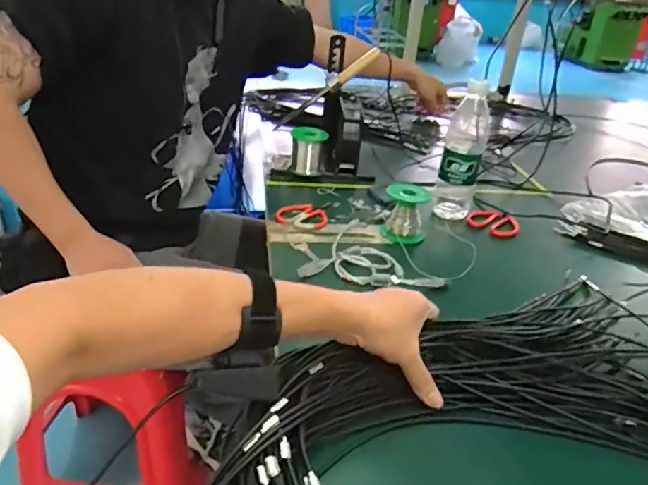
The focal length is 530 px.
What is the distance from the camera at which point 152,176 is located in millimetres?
942

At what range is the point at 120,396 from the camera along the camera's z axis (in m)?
1.001

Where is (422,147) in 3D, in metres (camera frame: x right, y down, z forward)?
(0.222, -0.214, 1.202)

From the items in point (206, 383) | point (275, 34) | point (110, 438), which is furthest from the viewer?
point (110, 438)

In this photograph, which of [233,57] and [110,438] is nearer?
[233,57]

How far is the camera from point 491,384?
525 mm

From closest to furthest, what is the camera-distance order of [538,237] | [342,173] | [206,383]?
[206,383] → [538,237] → [342,173]

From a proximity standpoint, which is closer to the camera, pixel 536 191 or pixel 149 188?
pixel 149 188

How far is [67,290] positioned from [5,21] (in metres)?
0.587

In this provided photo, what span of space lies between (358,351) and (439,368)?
0.086 m

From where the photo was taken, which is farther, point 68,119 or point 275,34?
point 275,34

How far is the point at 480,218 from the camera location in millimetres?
894

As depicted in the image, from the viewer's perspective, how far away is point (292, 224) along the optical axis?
813 mm

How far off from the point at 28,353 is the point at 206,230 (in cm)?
85.5

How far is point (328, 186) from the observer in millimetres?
970

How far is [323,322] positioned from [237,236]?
29.93 inches

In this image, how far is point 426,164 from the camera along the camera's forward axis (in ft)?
3.652

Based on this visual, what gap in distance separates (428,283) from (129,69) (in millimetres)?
566

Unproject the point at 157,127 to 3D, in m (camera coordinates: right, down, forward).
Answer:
(-0.289, -0.200, 0.927)

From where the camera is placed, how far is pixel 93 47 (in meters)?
0.787

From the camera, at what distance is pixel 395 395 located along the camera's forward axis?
50.3 centimetres

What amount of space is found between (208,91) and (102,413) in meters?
0.863

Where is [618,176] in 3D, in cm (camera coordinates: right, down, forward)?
(64.3, -14.4, 116.3)
